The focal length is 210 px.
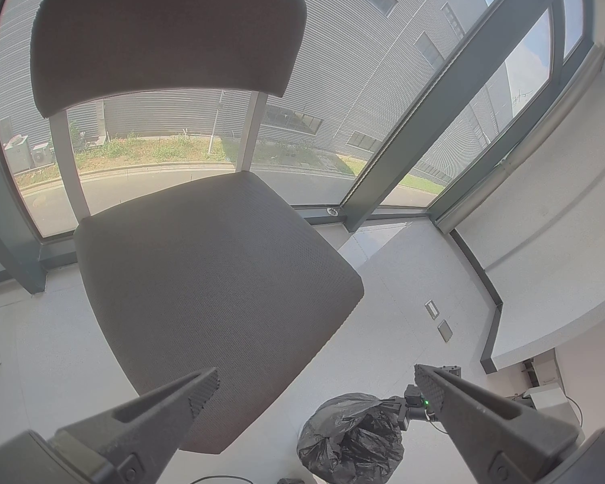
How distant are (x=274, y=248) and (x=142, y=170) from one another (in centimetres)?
51.3

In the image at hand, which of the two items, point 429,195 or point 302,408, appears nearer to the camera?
point 302,408

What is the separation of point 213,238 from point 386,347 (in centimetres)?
88.3

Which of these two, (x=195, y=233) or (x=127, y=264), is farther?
(x=195, y=233)

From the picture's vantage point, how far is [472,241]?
78.27 inches

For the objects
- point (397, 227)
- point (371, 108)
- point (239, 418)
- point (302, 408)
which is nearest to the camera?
point (239, 418)

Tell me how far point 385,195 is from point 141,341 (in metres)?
1.127

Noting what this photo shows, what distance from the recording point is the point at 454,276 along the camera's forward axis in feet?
5.278

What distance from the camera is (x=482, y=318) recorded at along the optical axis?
1424mm

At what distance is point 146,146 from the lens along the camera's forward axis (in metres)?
0.475

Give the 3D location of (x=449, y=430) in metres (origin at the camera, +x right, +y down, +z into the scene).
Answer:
(0.059, 0.073, 0.051)

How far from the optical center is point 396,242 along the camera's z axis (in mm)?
1442

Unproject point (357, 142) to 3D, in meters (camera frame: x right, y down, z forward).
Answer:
(0.244, -0.455, 0.892)

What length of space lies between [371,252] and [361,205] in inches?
11.70

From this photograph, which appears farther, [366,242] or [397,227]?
[397,227]

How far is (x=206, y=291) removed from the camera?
0.252 meters

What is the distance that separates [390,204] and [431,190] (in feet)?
1.827

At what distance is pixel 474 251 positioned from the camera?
1981mm

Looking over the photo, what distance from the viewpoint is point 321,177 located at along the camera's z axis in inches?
38.91

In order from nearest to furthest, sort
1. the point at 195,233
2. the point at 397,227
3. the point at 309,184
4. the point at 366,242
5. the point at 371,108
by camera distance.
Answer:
the point at 195,233
the point at 371,108
the point at 309,184
the point at 366,242
the point at 397,227

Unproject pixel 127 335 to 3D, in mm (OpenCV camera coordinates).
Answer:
(-200, 99, 178)

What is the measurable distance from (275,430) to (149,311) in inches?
21.83

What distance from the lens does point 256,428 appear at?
1.497 feet
